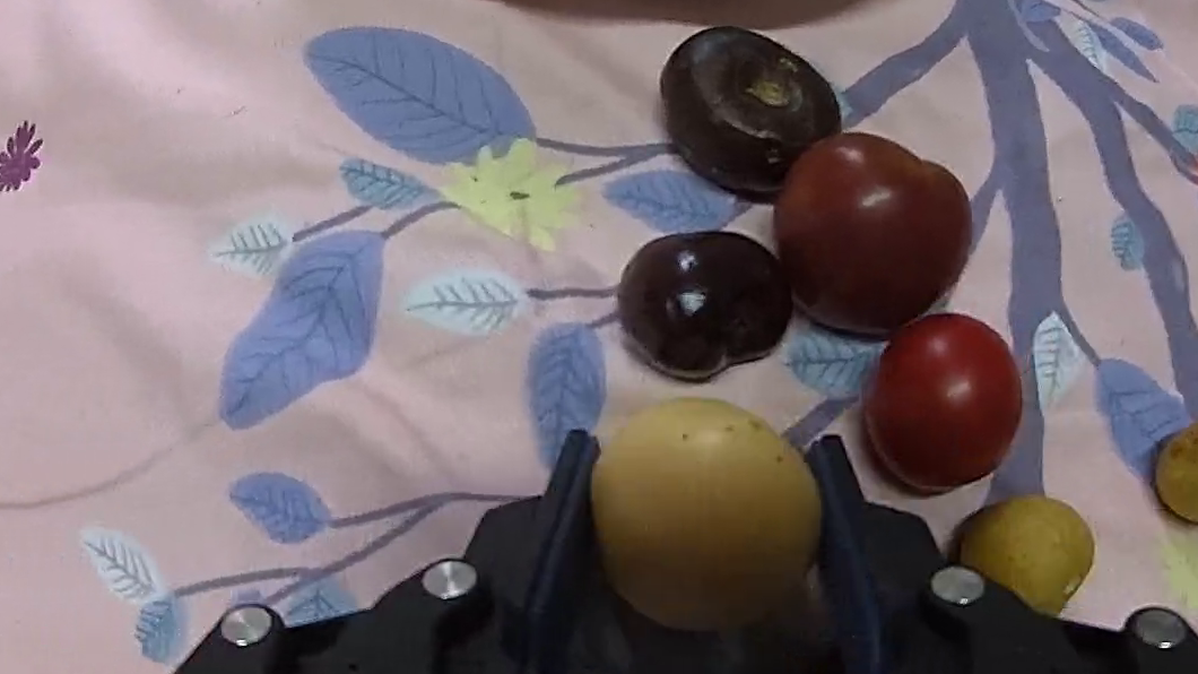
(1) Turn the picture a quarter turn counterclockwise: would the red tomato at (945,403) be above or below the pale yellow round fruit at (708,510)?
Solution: Above.
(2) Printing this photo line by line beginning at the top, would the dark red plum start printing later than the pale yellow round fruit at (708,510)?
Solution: No.
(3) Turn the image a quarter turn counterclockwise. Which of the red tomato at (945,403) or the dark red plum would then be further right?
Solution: The red tomato.
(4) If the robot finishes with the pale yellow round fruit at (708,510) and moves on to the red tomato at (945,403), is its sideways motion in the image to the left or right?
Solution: Right.
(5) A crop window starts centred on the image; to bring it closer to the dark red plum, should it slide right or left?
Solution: Right.
